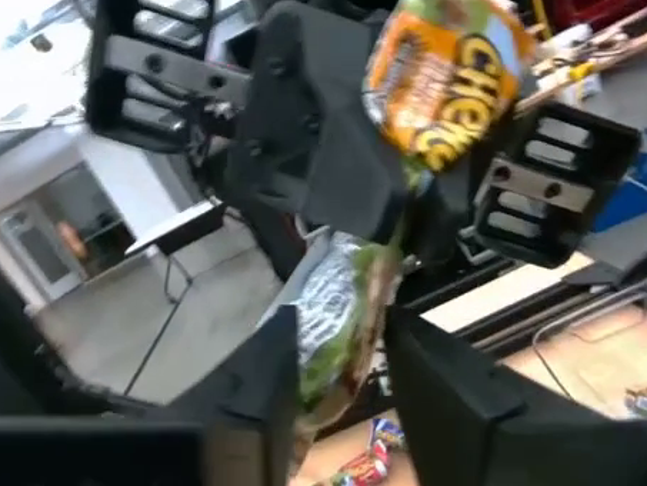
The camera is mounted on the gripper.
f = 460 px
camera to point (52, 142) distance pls 4.522 m
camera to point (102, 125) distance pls 0.156 m
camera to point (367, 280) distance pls 0.103 m
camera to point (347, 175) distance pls 0.102 m
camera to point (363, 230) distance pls 0.098 m
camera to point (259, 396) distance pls 0.062 m
